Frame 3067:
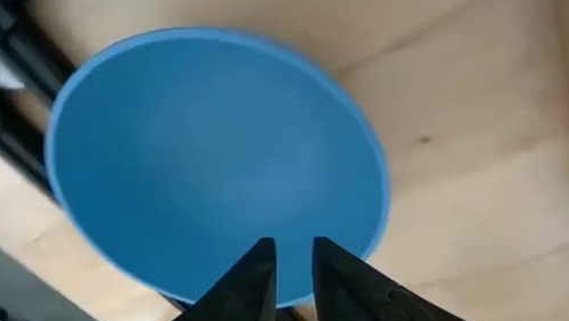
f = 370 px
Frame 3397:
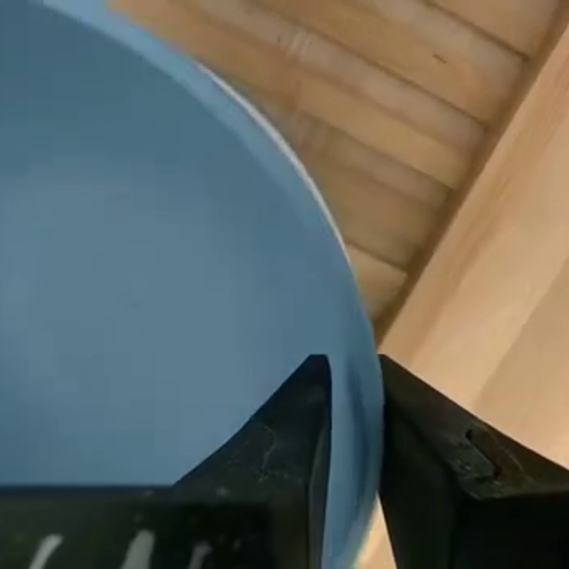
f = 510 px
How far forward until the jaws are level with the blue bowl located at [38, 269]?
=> 0.041 metres
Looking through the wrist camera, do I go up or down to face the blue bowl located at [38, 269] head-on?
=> up
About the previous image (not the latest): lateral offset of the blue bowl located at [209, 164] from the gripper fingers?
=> left: 0.045 metres
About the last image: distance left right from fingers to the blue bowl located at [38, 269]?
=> left: 0.087 metres
